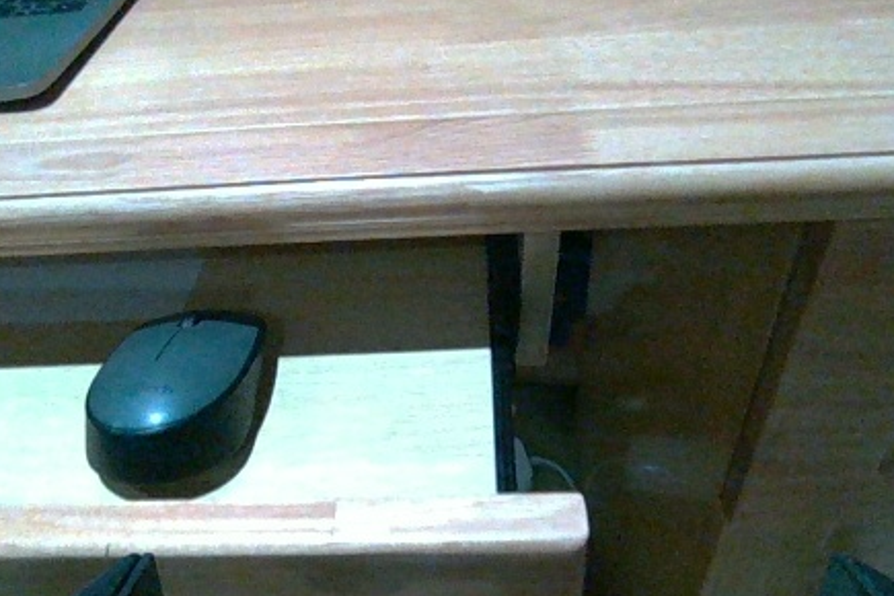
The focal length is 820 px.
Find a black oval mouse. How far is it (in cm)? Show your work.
Location: (171, 397)
Edges: (87, 397), (255, 397)
Span in pixels = 255 - 87 = 168 px
Actual span ≈ 5.9 cm
Distance = focal length · actual span / span in pixels = 820 · 5.9 / 168 = 28.8 cm
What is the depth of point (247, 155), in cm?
30.0
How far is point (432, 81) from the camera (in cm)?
33.8
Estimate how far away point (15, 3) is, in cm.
42.7
